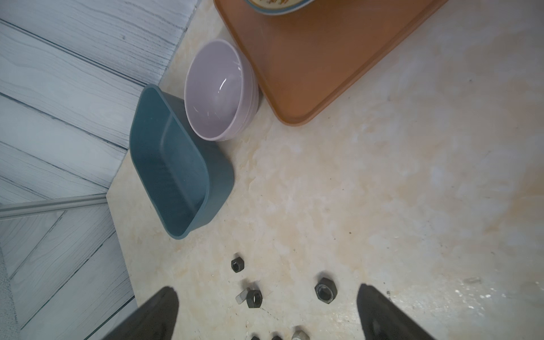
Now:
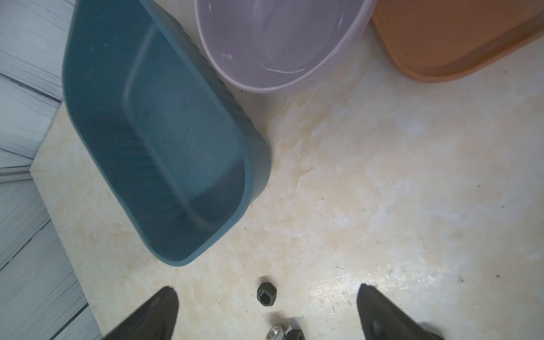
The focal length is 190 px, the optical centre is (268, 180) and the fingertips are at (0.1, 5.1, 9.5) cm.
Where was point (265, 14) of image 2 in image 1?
[222, 98]
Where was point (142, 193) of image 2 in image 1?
[166, 199]
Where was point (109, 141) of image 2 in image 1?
[150, 170]
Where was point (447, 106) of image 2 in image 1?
[309, 137]
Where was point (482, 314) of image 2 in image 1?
[348, 260]
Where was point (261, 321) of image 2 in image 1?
[237, 288]
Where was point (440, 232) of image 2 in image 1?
[319, 209]
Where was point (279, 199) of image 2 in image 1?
[240, 199]
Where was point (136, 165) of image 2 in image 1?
[165, 183]
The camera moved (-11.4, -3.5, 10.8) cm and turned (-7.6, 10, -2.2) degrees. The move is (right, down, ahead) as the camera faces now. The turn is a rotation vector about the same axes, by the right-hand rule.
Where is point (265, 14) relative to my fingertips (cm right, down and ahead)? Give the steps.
Match in image 1: (222, 98)
Lens distortion: small
With the camera's turn undone = (222, 98) rotated by (7.6, -10, 2.2) degrees = (184, 57)
Parallax in x = 184 - 265 = -81 px
Pixels from centre = 184 - 268 = -84 px
Depth = (focal length * move right - pixels from centre * move ahead) / parallax = (190 * (-11.4) - (-84) * 10.8) / (-81) = (-2166 - (-907.2)) / (-81) = -1258.8 / (-81) = 15.5 cm
Right of the camera ~ -0.2 cm
Down from the camera ~ -12.6 cm
From the fingertips = (right, down, depth) - fingertips = (-0.2, -12.6, 15.5) - (0.1, 5.1, 9.5) = (-0.3, -17.7, 6.0) cm
Is that point where the fingertips would close? no
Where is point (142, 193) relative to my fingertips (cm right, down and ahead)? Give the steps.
Match in image 1: (166, 199)
Lens distortion: small
With the camera's turn undone = (166, 199) rotated by (7.6, -10, 2.2) degrees = (119, 169)
Parallax in y = 169 - 193 = -24 px
Pixels from centre = 169 - 180 = -11 px
Depth = (focal length * move down - pixels from centre * move ahead) / parallax = (190 * (-3.5) - (-11) * 10.8) / (-24) = (-665 - (-118.8)) / (-24) = -546.2 / (-24) = 22.8 cm
Right of the camera ~ -15.0 cm
Down from the camera ~ 1.4 cm
From the fingertips = (right, down, depth) - fingertips = (-15.0, 1.4, 22.8) - (0.1, 5.1, 9.5) = (-15.1, -3.7, 13.3) cm
Is that point where the fingertips would close? no
